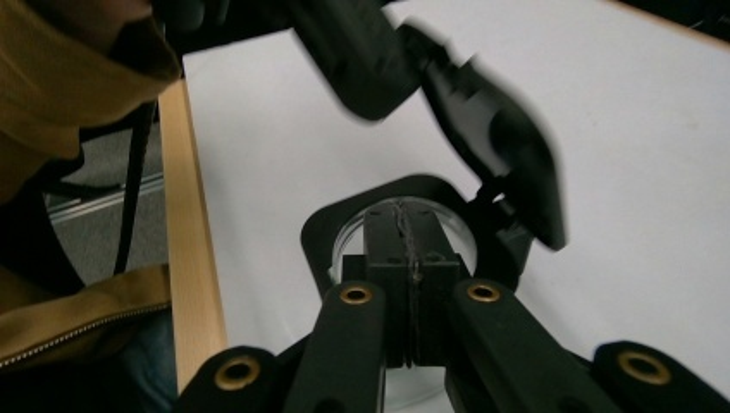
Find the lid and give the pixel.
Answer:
(520, 162)

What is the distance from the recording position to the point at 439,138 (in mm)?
314

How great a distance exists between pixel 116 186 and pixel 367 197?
1306 mm

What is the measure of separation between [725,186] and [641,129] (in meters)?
0.070

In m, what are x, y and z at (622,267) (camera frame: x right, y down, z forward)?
(0.155, 0.037, 0.224)

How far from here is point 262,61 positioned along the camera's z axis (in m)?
0.423

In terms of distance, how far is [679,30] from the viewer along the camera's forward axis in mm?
397

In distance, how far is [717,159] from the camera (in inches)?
10.76

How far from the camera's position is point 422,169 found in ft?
0.958

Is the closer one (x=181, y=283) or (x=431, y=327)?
(x=431, y=327)

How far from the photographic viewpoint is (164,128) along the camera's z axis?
362 millimetres

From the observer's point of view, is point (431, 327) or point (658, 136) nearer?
point (431, 327)

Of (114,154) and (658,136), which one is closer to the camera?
(658,136)

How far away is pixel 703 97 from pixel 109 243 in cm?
127.3

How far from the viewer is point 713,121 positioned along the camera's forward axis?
0.983 feet

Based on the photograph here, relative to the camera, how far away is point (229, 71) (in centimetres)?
41.3

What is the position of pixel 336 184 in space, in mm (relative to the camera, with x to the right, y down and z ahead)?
(-21, -16, 290)

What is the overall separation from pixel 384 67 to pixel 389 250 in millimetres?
65
